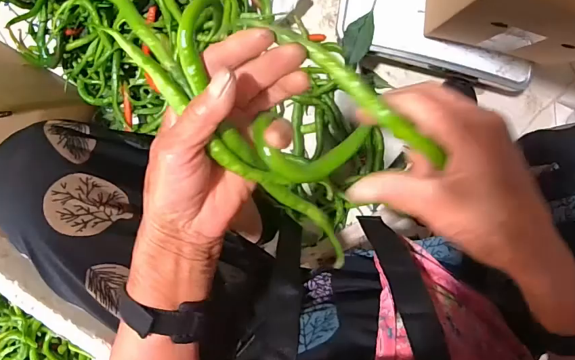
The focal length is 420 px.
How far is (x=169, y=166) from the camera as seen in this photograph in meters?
0.242

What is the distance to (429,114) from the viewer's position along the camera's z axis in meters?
0.220

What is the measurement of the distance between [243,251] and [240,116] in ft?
0.560

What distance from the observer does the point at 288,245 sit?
45.0 centimetres

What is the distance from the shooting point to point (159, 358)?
284 mm

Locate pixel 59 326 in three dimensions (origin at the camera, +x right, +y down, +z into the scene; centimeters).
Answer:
(-33.1, 20.3, 51.1)

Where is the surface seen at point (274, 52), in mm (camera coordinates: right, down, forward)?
(-7, -75, 237)

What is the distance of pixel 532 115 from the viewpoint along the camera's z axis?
617mm

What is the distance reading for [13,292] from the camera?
20.02 inches

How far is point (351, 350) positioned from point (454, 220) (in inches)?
6.82

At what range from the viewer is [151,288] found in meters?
0.278

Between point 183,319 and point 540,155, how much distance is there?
0.376 metres

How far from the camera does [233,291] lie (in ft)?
1.103

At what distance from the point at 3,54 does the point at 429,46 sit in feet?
2.519

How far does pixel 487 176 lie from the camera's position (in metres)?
0.202

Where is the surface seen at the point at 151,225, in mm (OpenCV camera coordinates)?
(-89, 29, 264)
